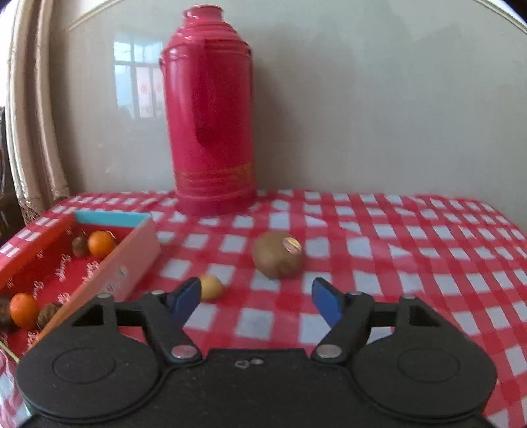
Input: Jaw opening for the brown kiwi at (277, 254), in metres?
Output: Probably around 0.055 metres.
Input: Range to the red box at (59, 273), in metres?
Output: It's roughly 0.254 metres from the lens.
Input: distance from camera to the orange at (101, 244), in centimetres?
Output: I'd estimate 27.6 centimetres.
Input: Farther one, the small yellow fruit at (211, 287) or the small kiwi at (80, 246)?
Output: It's the small kiwi.
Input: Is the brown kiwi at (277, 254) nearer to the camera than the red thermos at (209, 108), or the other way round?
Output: The brown kiwi sits closer.
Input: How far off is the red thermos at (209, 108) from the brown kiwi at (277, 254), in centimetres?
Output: Looks like 21.5 centimetres.
